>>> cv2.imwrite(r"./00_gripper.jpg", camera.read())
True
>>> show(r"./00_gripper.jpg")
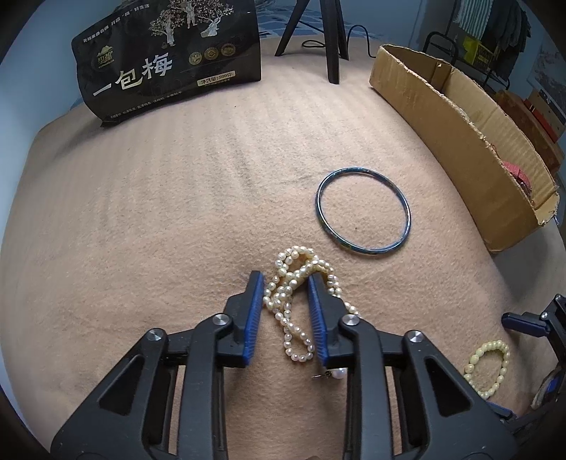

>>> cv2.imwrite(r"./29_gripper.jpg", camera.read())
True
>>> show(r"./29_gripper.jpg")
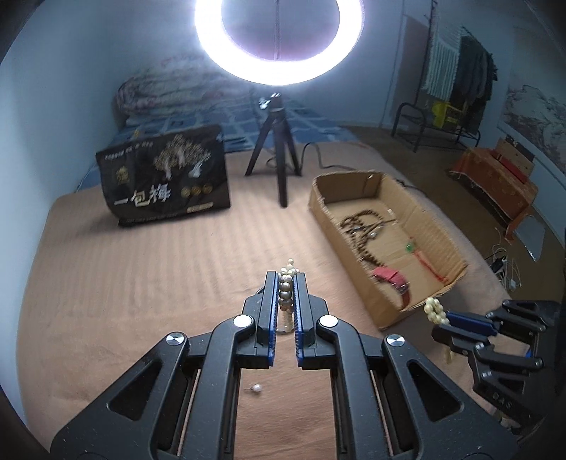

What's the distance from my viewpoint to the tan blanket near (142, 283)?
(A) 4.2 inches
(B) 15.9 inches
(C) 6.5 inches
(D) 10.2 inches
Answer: D
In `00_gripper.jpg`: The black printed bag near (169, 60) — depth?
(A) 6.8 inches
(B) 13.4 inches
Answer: A
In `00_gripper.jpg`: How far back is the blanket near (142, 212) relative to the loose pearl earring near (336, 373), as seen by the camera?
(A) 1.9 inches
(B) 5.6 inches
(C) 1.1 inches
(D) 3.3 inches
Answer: A
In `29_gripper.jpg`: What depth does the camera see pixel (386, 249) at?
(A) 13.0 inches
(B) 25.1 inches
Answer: A
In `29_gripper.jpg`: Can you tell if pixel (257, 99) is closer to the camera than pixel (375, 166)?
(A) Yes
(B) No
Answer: B
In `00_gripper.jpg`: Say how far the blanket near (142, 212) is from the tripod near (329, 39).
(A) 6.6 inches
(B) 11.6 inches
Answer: B
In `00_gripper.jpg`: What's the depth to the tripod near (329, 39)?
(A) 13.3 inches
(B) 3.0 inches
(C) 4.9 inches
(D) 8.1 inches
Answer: D
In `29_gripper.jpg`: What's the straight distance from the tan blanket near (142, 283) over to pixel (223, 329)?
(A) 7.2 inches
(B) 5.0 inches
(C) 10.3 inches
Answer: C
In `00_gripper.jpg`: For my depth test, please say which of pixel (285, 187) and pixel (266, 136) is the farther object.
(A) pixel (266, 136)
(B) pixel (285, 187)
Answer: A
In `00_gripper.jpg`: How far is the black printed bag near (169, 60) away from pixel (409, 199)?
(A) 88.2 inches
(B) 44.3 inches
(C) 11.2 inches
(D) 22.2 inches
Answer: C
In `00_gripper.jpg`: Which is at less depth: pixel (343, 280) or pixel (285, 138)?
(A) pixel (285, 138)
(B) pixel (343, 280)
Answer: B
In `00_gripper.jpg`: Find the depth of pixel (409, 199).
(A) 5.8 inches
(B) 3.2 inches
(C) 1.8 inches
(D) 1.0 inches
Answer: A
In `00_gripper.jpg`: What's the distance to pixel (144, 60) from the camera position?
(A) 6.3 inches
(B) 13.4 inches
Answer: A
